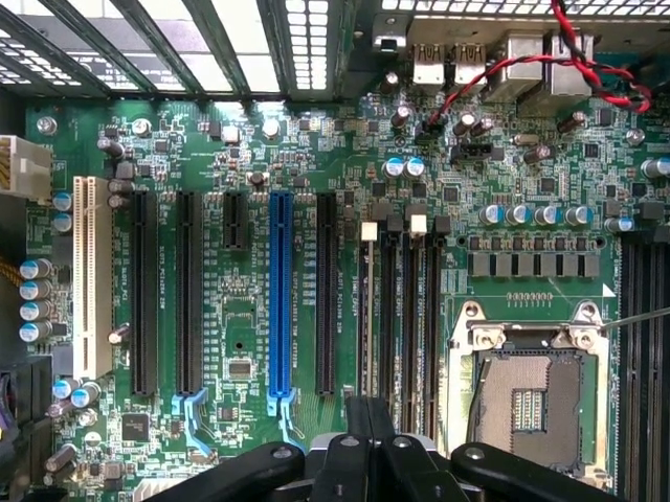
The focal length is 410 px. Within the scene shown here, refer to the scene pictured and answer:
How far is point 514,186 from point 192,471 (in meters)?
0.200

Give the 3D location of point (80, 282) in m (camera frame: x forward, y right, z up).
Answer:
(0.171, -0.107, -0.011)

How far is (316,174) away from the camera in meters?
0.190

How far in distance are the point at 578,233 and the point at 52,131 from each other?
24.7cm

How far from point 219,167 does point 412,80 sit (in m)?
0.094

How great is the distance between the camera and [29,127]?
18.4cm

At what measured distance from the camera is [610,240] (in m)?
0.194

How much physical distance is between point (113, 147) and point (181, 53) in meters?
0.057

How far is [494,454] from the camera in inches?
3.65

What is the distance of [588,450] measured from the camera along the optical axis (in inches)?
7.65

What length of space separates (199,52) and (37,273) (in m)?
0.118

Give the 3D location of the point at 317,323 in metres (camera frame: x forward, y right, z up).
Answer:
(0.183, -0.007, -0.030)

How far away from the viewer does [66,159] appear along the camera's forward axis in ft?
0.605

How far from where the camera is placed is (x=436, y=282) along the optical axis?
0.617 feet

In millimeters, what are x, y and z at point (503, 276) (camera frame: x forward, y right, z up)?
(192, 79, -10)

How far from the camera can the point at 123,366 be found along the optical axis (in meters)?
0.187

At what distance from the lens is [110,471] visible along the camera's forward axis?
186mm

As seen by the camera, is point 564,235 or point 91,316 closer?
point 91,316

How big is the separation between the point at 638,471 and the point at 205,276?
0.225 metres
